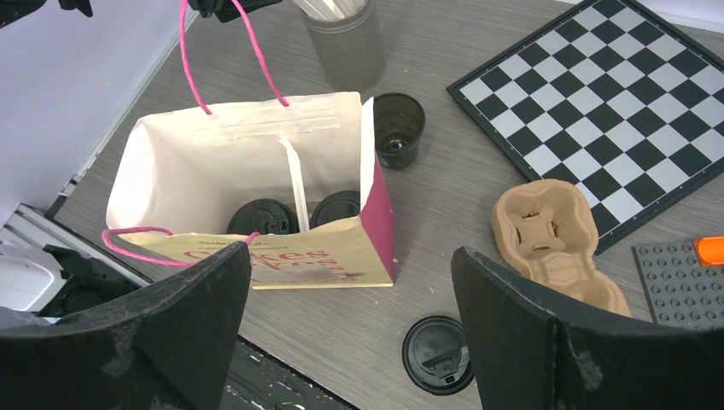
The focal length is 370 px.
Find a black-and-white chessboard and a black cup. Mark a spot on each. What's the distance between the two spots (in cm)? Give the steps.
Black-and-white chessboard: at (594, 102), depth ≈ 52.2 cm
Black cup: at (398, 108), depth ≈ 51.7 cm
Difference across the image ≈ 28.2 cm
Depth difference = 52.2 - 51.7 = 0.5 cm
Straight-line distance = √(difference across the image² + depth difference²) = √(28.2² + 0.5²) = 28.2 cm
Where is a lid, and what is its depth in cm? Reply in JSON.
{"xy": [435, 358], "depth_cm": 45.9}
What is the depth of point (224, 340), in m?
0.122
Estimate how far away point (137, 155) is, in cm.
33.5
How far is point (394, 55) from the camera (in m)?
0.634
